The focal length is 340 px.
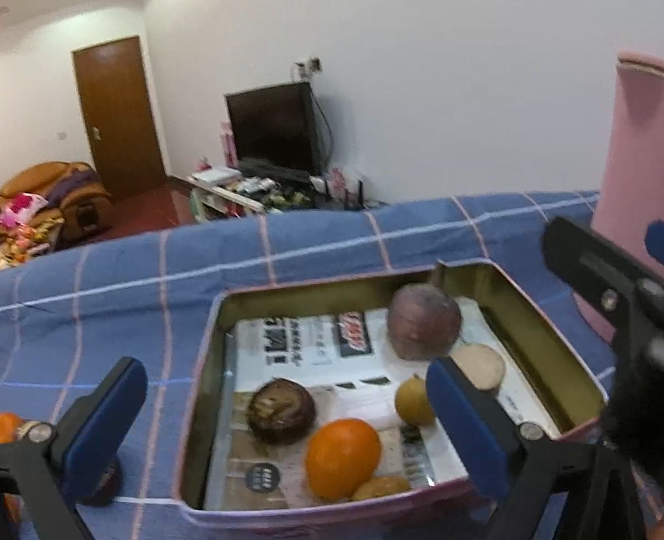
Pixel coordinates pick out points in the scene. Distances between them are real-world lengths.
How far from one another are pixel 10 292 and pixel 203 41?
264.0 cm

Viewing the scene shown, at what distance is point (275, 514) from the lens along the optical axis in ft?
0.314

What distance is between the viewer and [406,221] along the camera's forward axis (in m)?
0.281

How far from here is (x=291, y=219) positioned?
28.3 cm

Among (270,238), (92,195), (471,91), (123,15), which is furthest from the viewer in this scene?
(123,15)

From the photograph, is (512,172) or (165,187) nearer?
(512,172)

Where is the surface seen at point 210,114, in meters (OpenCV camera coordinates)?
(-0.976, -1.291, 2.447)

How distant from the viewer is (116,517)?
11.5 centimetres

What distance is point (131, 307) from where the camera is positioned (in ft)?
0.787

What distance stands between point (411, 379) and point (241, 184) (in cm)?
177.8

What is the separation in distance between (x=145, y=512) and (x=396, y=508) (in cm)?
12.8

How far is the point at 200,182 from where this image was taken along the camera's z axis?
197.7cm

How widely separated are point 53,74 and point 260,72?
302.8 centimetres

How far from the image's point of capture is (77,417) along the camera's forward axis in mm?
61

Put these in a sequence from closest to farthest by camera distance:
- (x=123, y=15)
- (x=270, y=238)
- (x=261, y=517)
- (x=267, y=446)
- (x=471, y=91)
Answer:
1. (x=261, y=517)
2. (x=267, y=446)
3. (x=270, y=238)
4. (x=471, y=91)
5. (x=123, y=15)

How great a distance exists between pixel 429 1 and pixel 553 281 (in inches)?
43.21

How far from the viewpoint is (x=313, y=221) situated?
0.281m

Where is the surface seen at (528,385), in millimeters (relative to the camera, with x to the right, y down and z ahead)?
(130, 74, 183)

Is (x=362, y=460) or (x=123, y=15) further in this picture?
(x=123, y=15)

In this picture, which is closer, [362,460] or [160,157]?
[362,460]

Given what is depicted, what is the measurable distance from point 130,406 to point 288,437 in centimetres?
9.8

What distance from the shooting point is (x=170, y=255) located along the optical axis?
0.259 meters

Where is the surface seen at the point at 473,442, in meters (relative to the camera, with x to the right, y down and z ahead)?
(0.039, 0.045, 0.076)
